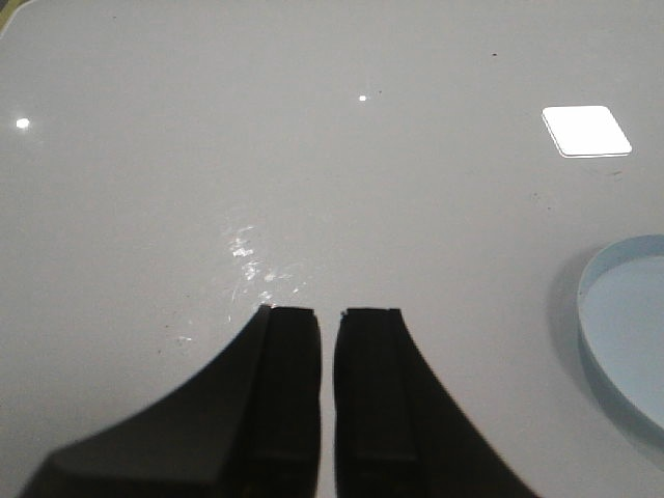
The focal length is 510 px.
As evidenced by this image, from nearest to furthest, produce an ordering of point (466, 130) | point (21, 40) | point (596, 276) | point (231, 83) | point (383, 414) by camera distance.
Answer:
point (383, 414) < point (596, 276) < point (466, 130) < point (231, 83) < point (21, 40)

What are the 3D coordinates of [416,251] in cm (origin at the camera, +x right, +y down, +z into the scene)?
(7.2, 2.2, 43.8)

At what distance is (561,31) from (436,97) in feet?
0.75

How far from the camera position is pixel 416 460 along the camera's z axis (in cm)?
7.0

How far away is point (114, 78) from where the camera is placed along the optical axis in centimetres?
58.5

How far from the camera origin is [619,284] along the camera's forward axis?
419 millimetres

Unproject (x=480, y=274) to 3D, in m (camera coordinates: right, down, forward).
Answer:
(0.123, 0.040, 0.424)

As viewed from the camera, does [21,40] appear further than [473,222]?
Yes

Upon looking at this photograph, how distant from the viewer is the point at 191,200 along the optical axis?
0.47 metres

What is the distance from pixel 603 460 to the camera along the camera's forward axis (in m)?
0.34

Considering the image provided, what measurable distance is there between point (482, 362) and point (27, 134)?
1.597 feet

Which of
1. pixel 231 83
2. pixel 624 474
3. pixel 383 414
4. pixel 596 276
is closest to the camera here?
pixel 383 414

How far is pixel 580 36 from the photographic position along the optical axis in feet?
2.17

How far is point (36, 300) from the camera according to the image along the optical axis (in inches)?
15.81

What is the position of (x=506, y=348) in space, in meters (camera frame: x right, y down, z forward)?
(0.130, 0.091, 0.383)

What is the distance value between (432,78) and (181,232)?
34.2cm

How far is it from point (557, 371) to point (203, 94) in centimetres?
44.3

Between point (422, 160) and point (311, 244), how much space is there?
152 millimetres

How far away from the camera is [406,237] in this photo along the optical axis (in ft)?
1.47

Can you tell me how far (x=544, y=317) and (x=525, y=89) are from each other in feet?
0.98

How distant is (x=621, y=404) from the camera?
35.7cm

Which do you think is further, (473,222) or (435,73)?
(435,73)

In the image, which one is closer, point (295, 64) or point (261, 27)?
point (295, 64)
